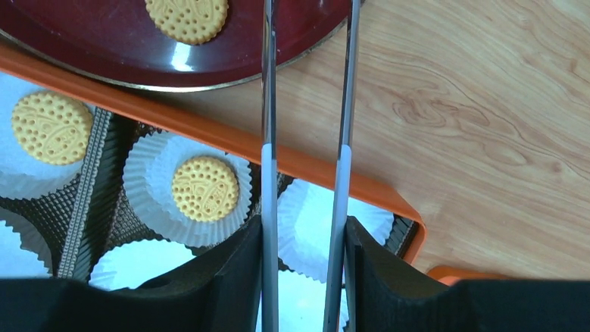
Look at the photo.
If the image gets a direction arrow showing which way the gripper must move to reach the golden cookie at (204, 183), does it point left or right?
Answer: left
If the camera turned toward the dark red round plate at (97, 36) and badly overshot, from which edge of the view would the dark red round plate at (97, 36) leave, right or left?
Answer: right
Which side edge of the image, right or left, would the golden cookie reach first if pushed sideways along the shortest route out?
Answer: left
